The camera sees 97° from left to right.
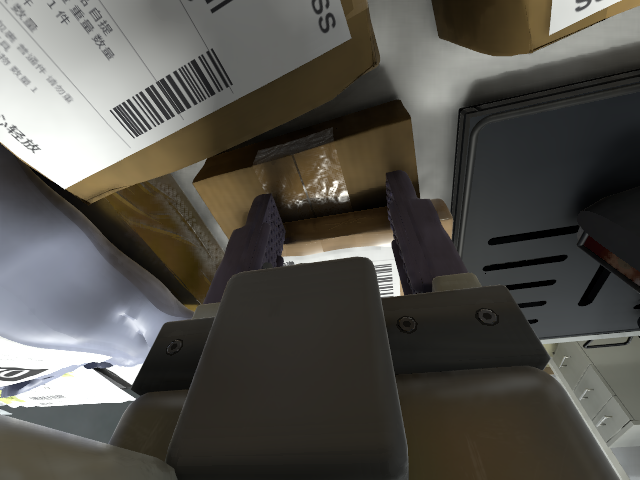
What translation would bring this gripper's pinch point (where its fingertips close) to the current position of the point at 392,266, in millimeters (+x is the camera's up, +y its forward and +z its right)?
(-36, 14, 38)

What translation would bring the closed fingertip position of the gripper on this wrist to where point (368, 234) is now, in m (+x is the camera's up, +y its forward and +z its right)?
(-0.017, 0.002, 0.021)

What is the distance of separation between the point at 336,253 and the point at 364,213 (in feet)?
0.096

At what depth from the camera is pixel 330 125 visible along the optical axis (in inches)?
6.57

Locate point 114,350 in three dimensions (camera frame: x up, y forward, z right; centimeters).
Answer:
(-5.9, 15.0, -11.0)

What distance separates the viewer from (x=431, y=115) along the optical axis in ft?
0.563

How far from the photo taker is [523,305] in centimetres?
26.1

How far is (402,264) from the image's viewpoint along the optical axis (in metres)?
0.124

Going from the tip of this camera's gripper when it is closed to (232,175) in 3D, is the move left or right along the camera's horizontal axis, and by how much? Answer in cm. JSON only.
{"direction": "left", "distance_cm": 5.7}

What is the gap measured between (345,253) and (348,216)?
0.023 meters

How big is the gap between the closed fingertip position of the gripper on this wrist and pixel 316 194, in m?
0.017

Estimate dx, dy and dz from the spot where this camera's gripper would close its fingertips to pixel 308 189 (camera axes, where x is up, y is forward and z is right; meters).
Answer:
(0.010, 0.011, -0.013)

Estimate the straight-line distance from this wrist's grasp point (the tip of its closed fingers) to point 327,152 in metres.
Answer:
0.028

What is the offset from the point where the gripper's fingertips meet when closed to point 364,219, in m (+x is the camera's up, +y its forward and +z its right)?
(-0.008, 0.008, 0.020)

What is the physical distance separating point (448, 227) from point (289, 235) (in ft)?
0.298

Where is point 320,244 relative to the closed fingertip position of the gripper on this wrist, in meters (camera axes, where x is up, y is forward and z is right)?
(-0.023, 0.007, -0.006)

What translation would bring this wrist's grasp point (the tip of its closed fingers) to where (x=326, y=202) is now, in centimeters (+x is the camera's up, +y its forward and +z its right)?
(0.3, 1.5, -0.2)

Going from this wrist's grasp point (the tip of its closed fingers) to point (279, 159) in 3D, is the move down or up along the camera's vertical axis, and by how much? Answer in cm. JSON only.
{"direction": "up", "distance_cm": 2.5}

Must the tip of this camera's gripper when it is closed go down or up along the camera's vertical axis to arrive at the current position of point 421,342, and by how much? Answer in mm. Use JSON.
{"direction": "down", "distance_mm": 43}

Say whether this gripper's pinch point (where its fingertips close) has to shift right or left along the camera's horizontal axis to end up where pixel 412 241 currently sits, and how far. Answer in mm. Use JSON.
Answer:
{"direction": "right", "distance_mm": 27}
